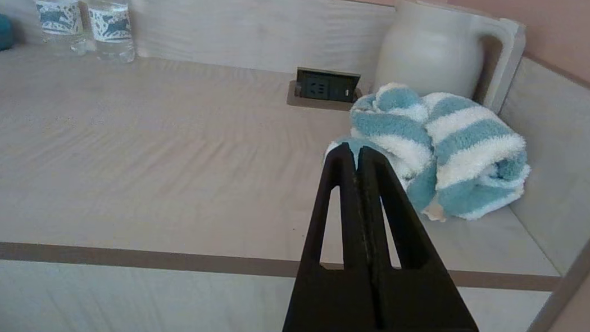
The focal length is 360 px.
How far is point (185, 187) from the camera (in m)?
0.394
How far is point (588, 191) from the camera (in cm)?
32.0
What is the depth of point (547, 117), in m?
0.374
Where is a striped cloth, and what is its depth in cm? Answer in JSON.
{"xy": [446, 155], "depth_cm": 35.3}
